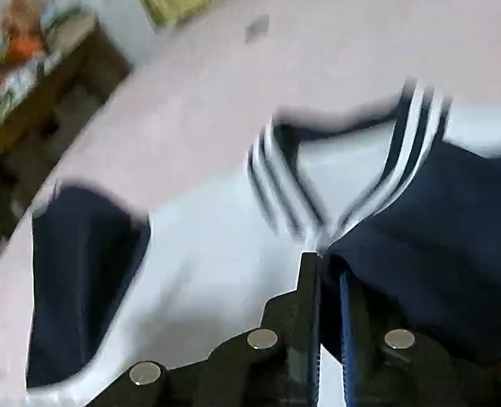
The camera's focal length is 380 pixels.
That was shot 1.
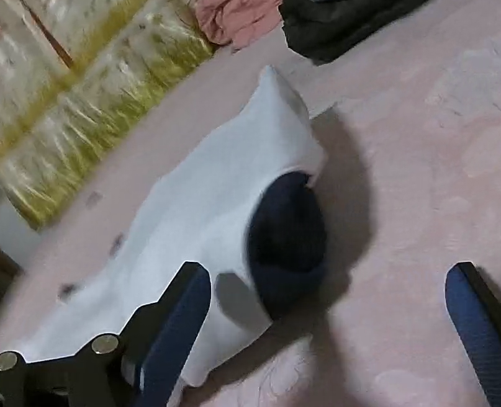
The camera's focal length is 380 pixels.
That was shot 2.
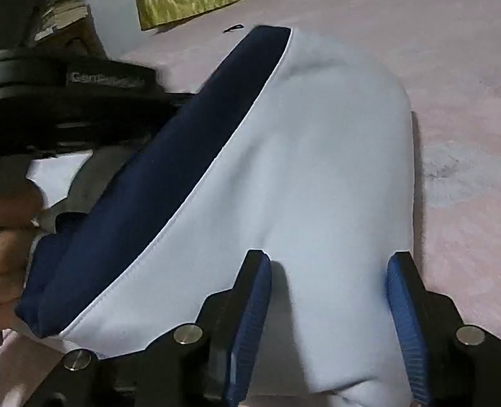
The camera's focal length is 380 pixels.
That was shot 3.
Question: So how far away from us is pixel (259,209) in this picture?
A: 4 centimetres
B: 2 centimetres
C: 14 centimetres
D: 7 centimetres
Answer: C

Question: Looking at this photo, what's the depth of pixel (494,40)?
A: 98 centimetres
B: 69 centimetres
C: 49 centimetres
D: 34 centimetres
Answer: D

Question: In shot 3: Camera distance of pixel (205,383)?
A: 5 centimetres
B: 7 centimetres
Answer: B

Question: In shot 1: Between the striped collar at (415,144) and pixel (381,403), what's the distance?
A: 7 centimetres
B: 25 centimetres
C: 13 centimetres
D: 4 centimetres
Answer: B

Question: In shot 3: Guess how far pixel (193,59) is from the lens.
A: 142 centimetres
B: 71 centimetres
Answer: B

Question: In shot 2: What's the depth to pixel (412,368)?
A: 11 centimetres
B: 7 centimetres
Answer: A

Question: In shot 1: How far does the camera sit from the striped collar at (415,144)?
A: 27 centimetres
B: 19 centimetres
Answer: A

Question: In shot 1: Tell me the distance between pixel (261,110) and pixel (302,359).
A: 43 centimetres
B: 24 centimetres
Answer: A

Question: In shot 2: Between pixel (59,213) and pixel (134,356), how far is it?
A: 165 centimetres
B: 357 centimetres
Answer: A

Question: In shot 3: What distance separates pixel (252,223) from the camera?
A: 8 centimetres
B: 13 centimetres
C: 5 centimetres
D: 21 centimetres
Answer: B

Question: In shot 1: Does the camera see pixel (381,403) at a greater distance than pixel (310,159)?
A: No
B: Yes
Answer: A

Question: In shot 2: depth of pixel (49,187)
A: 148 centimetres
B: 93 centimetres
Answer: A

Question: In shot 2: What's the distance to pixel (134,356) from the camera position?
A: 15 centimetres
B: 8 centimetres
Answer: B

